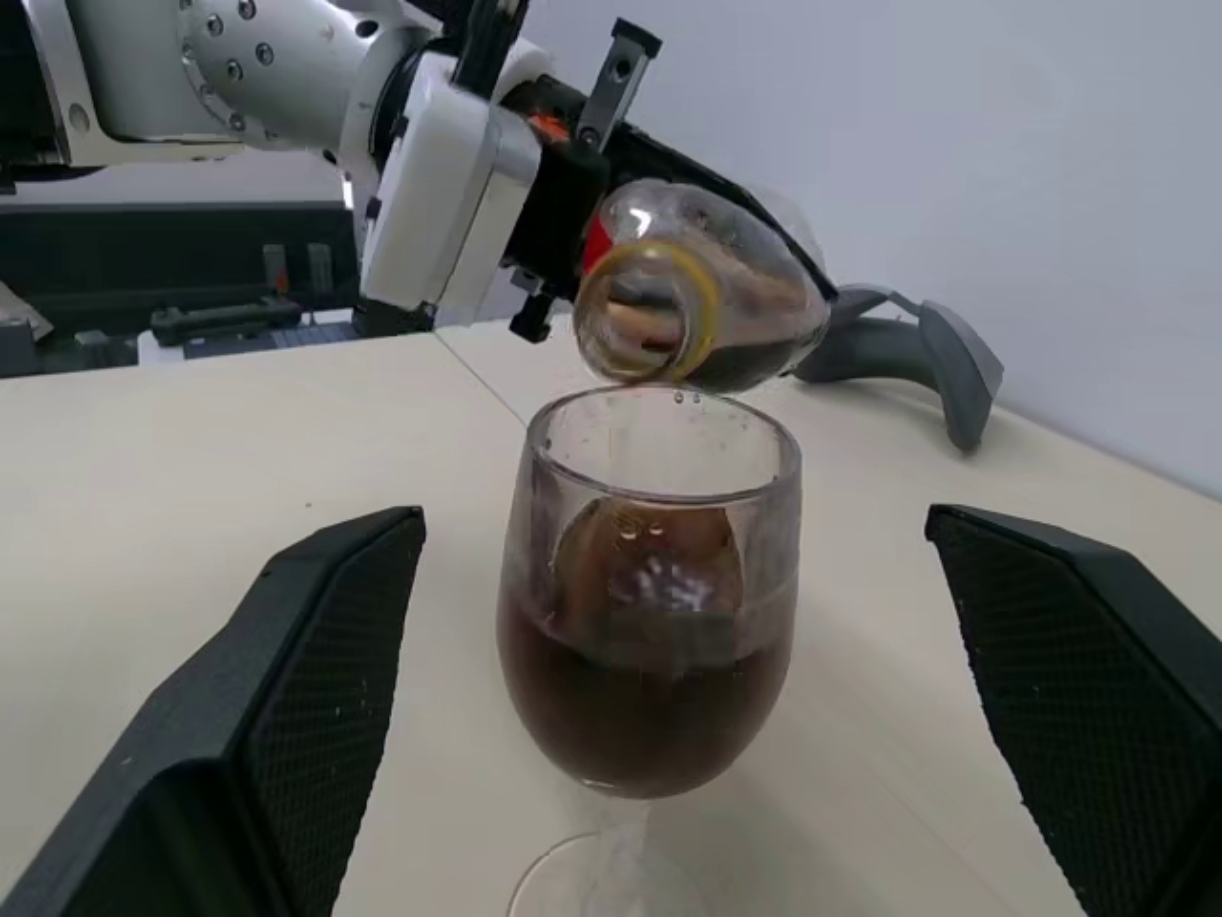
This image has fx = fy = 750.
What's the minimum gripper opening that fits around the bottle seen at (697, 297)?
Around 0.050m across.
